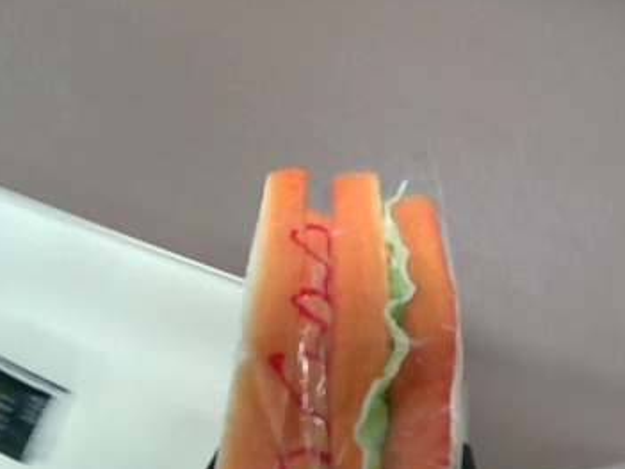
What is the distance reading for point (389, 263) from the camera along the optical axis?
16.1 centimetres

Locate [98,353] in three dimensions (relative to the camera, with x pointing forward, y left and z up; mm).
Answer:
(529, 157, -89)

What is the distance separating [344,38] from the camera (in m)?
0.513

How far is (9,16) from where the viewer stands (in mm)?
558

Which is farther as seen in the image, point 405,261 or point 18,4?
point 18,4

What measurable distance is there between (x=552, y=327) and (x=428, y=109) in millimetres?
182

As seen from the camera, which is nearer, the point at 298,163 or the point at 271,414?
the point at 271,414

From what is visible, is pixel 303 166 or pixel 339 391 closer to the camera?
pixel 339 391

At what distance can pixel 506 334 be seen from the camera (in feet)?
1.582

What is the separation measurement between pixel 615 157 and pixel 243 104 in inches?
10.90

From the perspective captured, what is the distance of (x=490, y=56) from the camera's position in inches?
19.44

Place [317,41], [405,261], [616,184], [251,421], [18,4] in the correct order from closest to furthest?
[251,421] → [405,261] → [616,184] → [317,41] → [18,4]

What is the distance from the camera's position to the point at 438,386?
13.6cm

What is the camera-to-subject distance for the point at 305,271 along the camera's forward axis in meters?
0.158

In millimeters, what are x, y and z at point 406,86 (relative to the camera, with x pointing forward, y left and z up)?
(503, -70, 109)

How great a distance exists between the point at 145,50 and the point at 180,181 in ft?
0.341

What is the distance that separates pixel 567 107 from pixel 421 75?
10.9 centimetres

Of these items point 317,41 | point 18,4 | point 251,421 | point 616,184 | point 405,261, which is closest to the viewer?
point 251,421

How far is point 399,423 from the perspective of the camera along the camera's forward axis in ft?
0.433

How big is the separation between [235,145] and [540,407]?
0.965 ft

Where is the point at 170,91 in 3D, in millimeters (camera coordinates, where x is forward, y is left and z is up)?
(533, 106, 108)

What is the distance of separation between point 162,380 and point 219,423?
0.053m

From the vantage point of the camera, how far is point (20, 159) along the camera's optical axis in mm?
551
